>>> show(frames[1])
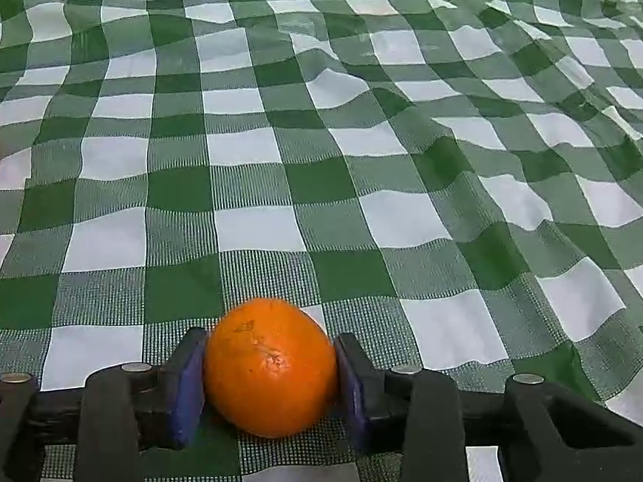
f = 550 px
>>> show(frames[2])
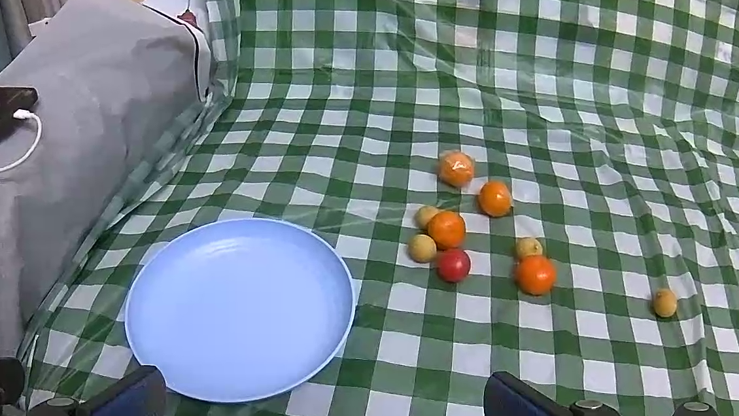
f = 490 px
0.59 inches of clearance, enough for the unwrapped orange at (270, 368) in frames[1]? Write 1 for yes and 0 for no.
0
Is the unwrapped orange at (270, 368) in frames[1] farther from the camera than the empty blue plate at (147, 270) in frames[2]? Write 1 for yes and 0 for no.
0
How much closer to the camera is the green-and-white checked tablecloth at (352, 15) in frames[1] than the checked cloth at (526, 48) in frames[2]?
9.4 inches
